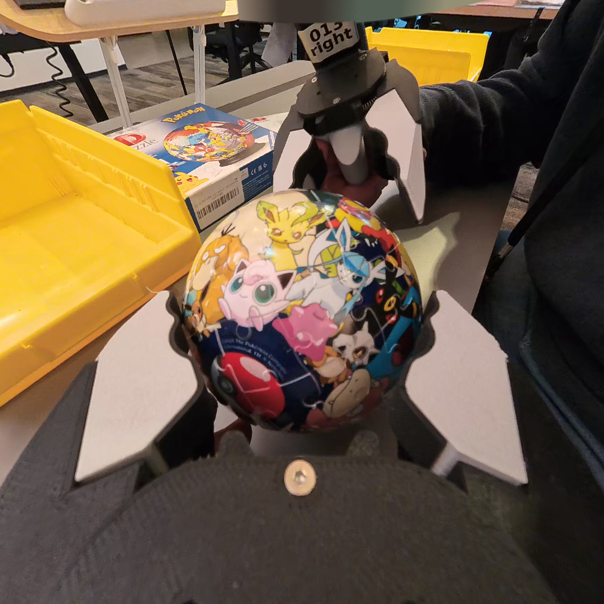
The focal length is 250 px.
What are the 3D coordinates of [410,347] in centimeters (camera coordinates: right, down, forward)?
(4.9, 2.1, 11.3)

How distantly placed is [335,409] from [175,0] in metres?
0.492

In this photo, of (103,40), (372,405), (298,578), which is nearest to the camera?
(298,578)

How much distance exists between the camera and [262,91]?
2.169 ft

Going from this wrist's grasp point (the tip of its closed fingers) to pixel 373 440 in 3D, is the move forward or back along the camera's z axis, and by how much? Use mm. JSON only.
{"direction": "back", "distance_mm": 85}

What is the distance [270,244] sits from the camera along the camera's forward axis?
9.9 cm

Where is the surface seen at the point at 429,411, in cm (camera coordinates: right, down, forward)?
(3.2, 2.8, 6.5)

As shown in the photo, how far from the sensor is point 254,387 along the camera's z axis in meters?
0.099

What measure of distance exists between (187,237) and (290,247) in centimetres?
16.3

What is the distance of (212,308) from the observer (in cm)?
10.1

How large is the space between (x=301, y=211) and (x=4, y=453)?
251 mm

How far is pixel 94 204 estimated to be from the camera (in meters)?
0.341

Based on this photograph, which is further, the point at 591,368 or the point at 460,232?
the point at 460,232

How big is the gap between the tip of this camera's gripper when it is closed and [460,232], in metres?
0.261

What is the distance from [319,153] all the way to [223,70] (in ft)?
15.498

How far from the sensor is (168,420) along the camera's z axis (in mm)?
62

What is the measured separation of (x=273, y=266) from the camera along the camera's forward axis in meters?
0.096

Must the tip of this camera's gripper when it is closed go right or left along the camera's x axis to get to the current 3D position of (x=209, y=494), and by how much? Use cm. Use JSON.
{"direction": "left", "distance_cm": 1.7}

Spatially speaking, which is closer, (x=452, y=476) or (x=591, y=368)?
(x=452, y=476)

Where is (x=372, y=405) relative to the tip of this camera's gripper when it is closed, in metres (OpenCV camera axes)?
(0.031, 0.056, -0.030)

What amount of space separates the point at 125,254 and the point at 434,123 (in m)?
0.373

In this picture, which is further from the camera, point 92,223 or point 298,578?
point 92,223

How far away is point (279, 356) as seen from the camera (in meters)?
0.094

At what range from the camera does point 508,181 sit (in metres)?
0.363

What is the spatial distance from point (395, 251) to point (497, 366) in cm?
5.7

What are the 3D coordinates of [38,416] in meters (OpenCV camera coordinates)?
(-0.190, 0.083, 0.183)

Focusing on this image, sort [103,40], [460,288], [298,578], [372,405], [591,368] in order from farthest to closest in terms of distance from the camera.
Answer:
1. [103,40]
2. [460,288]
3. [591,368]
4. [372,405]
5. [298,578]
